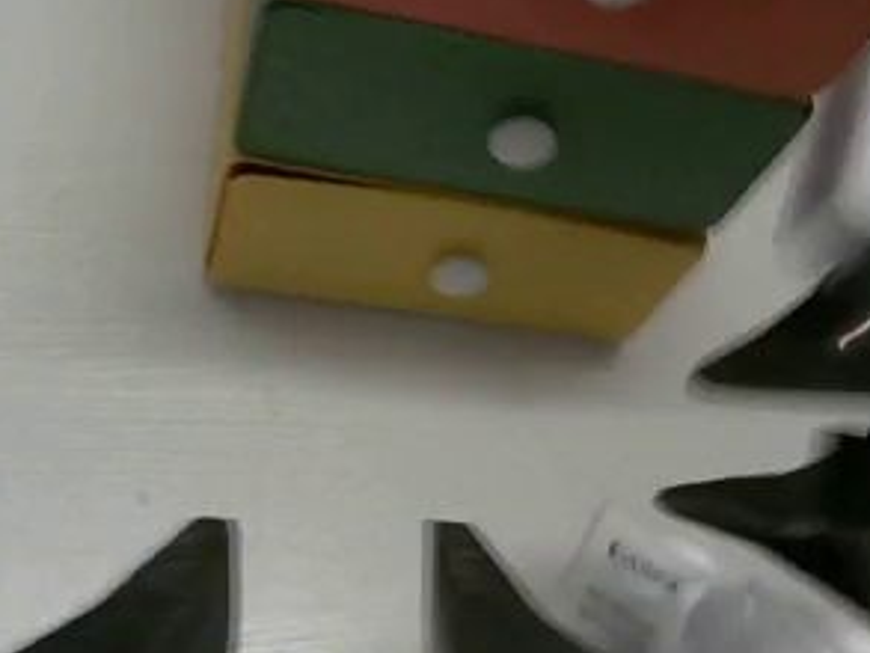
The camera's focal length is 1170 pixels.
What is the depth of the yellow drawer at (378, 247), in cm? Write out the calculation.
True size ≈ 18.1 cm
Edges: (217, 221), (666, 294)
Size in the image = √((666 − 217)² + (294 − 221)²) = 455 px
Depth = focal length × true size ÷ size in the image = 1170 × 18.1 ÷ 455 = 46.5 cm
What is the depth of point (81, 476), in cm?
41.2
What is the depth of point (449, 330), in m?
0.482
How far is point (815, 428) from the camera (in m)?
0.509
